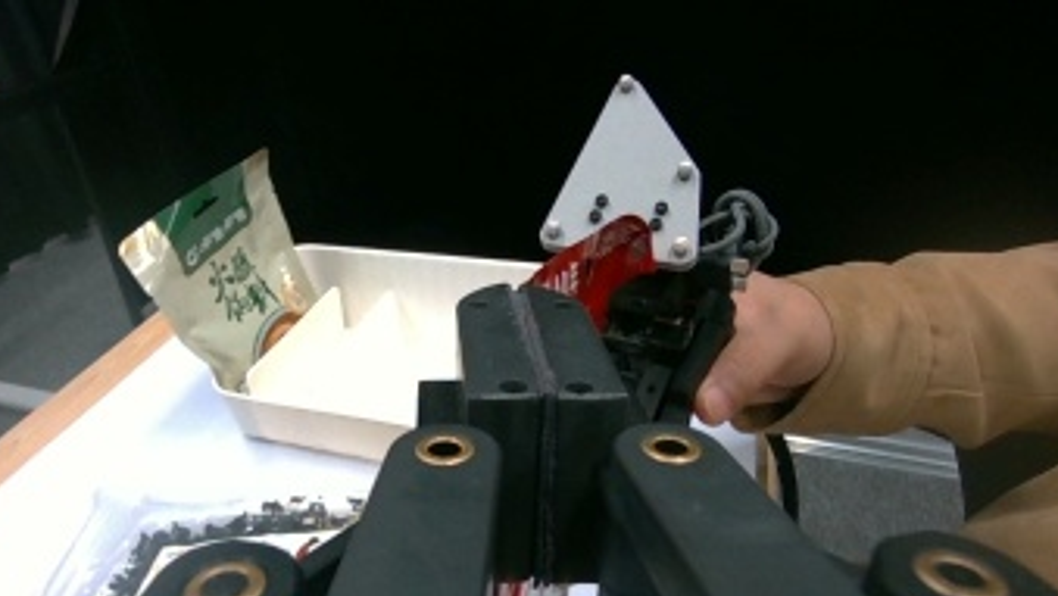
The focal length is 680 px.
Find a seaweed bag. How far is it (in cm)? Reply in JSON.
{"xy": [210, 257], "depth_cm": 45.7}
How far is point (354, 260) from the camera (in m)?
0.528
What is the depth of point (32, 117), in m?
2.275
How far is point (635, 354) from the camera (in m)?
0.269
